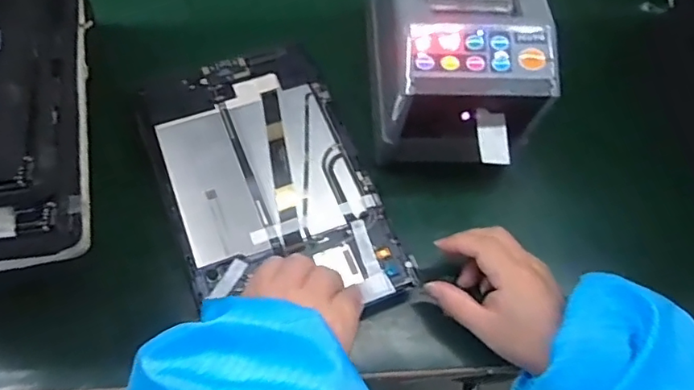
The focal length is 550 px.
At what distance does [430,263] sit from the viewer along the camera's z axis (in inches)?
17.34

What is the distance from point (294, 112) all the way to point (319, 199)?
8.3 centimetres

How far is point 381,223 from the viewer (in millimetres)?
418

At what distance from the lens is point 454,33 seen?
0.37 metres

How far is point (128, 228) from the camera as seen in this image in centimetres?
43.7

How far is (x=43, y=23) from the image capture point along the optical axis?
0.33 m

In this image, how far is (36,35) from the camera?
316mm

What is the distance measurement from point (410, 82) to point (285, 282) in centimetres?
15.1

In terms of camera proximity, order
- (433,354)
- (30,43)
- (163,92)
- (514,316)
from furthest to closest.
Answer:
(163,92)
(433,354)
(514,316)
(30,43)

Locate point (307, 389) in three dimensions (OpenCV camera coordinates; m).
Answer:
(-0.021, 0.100, 0.286)

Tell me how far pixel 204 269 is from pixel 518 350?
21.9 cm

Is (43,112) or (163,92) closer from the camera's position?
(43,112)

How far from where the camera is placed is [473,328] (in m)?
0.38

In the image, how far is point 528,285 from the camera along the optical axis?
1.189 feet

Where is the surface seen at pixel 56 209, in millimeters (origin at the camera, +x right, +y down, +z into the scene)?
(-159, 8, 303)

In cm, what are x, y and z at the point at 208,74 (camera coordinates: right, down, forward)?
(-11.8, -10.2, 47.1)

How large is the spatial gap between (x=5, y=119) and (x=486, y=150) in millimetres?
284

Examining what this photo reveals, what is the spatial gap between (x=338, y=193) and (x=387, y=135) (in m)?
0.06

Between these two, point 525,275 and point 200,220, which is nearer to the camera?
point 525,275

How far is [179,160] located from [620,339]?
1.105ft

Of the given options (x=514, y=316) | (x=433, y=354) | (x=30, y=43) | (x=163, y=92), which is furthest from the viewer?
(x=163, y=92)

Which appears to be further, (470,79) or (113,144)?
(113,144)

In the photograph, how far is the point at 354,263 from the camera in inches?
15.85
